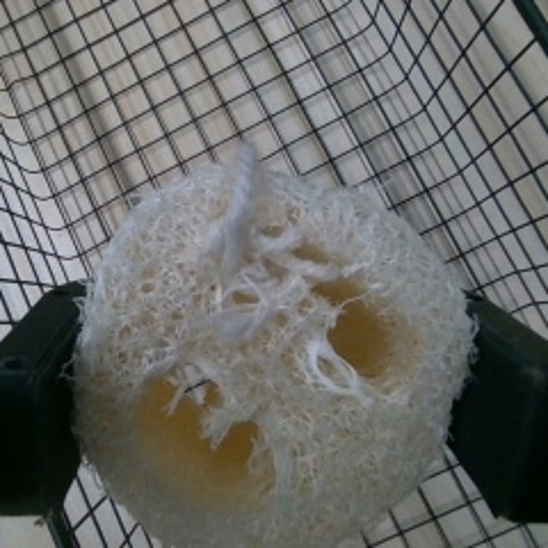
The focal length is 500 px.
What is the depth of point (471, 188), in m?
0.180
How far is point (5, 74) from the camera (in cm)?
20.9
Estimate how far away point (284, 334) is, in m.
0.061
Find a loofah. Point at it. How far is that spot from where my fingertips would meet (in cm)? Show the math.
Where the fingertips would meet: at (248, 302), depth ≈ 11.2 cm
Loofah: at (272, 366), depth ≈ 6.2 cm
Forward = object depth − fingertip depth = 6.2 − 11.2 = -5.0 cm
Right of the fingertips ≈ -0.1 cm
Down from the fingertips ≈ 0.5 cm
Straight-line distance = √(forward² + right² + down²) = √((-5.0)² + (-0.1)² + 0.5²) = 5.0 cm
